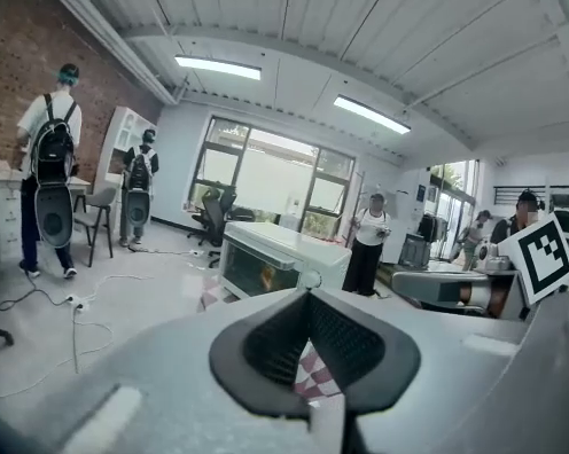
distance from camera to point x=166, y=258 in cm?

216cm

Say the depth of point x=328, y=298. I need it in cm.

10cm

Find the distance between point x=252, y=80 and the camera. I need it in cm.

226cm

